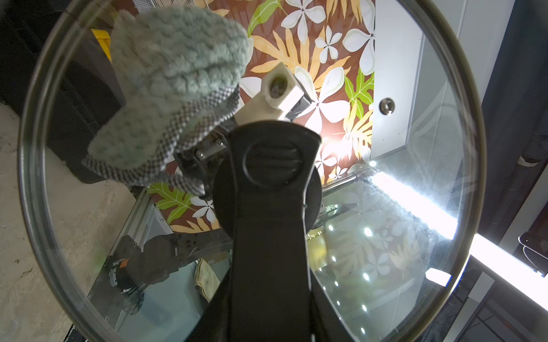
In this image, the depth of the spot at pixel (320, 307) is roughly 68 millimetres.
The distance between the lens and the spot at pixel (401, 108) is 876 millimetres.
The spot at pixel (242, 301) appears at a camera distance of 69 millimetres.
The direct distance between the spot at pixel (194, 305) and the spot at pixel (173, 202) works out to 384 millimetres.
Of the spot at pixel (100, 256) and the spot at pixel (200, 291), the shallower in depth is the spot at pixel (100, 256).
